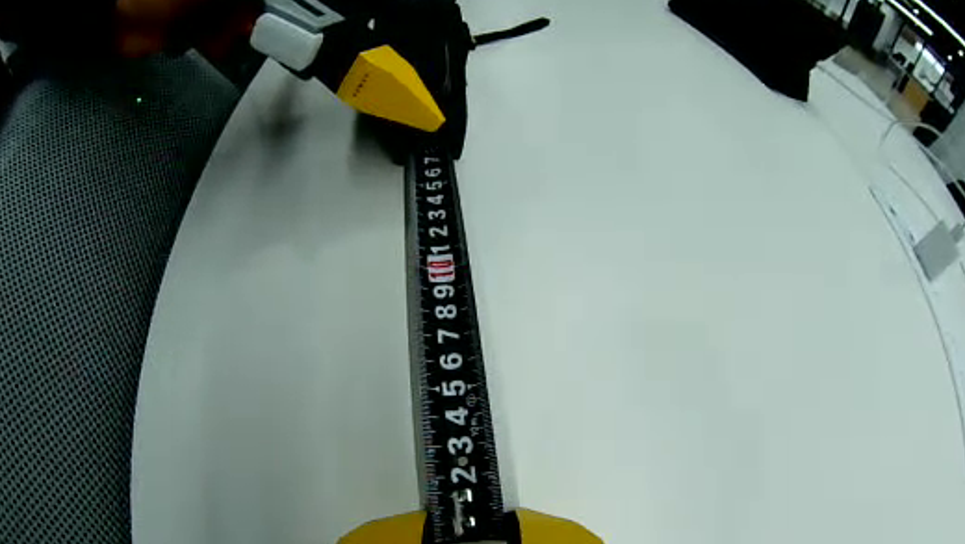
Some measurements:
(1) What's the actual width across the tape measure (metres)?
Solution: 0.022
